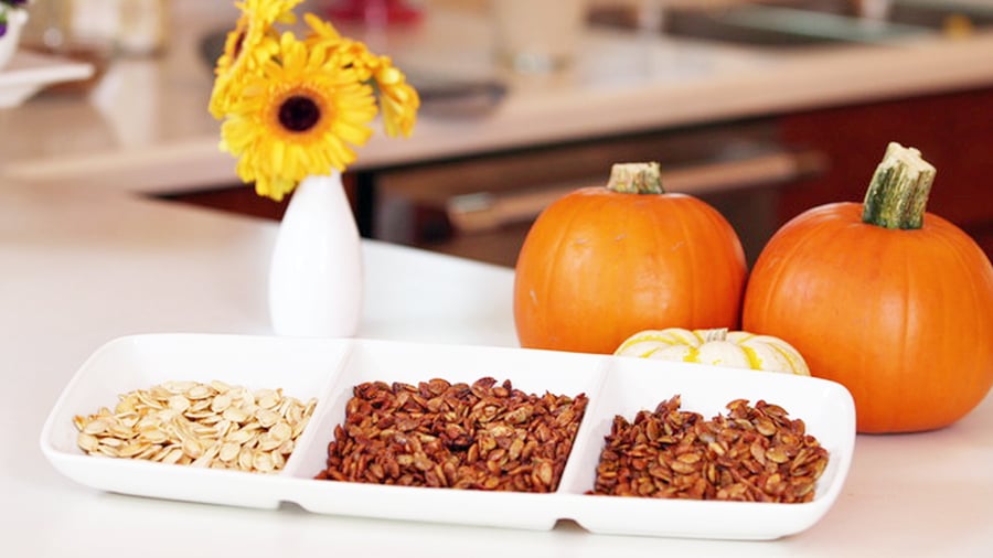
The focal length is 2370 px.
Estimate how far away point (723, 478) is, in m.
1.116
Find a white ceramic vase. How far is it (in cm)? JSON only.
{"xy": [316, 263], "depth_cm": 135.0}
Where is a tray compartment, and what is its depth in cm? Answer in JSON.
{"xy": [450, 371], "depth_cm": 121.3}
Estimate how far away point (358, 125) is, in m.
1.304
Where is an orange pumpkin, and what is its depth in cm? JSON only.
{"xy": [625, 265], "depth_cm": 127.7}
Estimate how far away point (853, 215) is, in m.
1.266
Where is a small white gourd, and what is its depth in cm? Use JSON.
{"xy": [715, 350], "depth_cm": 122.0}
